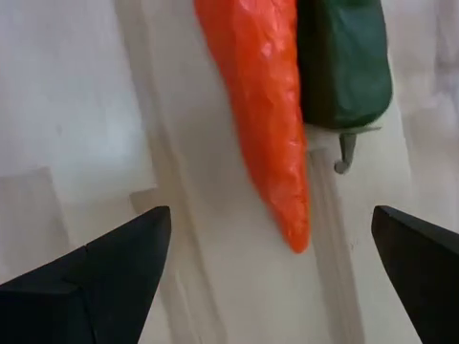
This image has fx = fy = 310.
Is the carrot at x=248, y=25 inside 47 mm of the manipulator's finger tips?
No
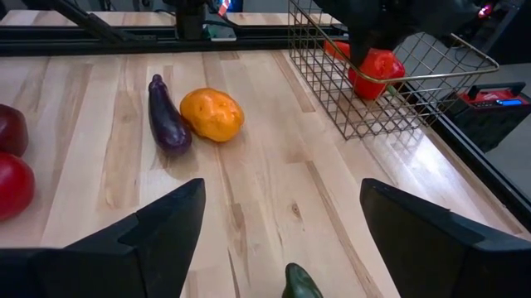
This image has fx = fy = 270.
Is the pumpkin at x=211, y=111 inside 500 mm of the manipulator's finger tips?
Yes
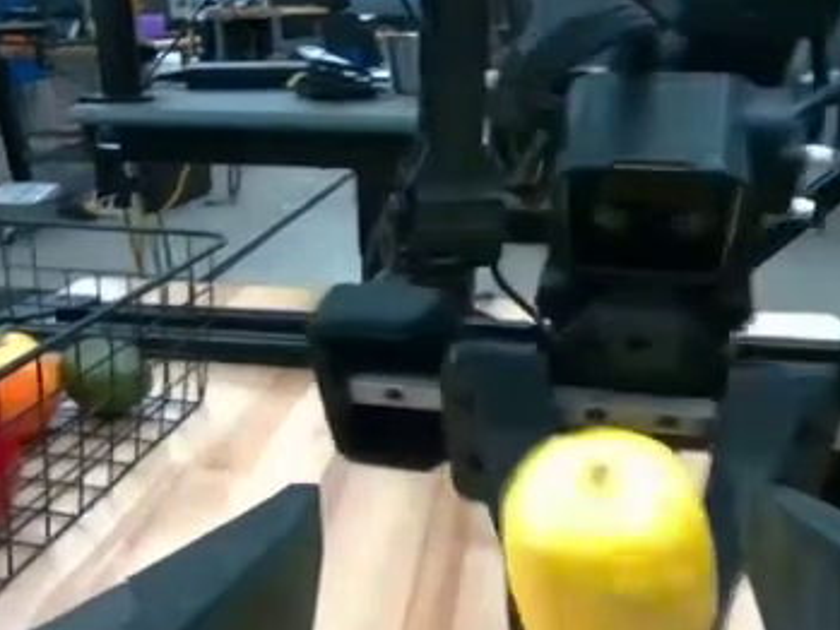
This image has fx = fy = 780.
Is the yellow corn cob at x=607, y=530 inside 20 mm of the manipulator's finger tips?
No
